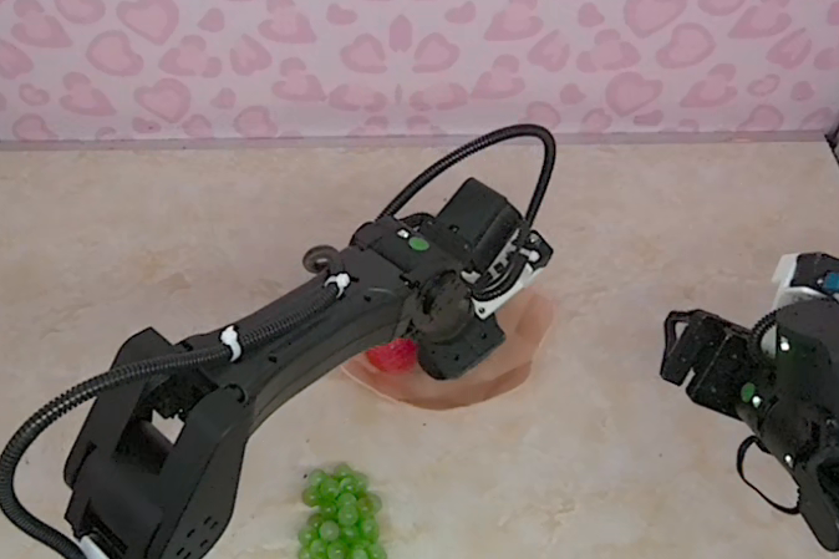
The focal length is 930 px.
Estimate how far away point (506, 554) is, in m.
0.884
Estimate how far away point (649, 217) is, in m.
1.170
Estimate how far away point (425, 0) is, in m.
1.106
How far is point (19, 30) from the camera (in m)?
1.138
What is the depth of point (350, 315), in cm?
62.5
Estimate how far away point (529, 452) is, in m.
0.956
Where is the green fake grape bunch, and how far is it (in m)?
(342, 537), 0.850 m
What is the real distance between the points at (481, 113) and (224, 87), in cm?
33.9
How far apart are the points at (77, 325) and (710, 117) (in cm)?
85.4
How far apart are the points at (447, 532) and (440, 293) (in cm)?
33.1
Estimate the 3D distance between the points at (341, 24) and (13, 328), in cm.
52.4
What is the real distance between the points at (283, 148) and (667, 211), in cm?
50.0
